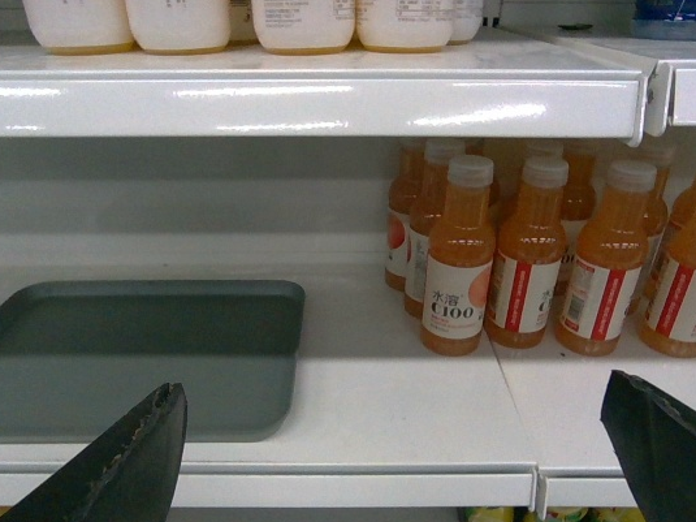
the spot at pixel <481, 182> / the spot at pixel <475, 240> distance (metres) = 0.05
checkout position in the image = Not in this picture
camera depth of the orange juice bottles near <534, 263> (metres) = 0.49
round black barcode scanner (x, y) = Not visible
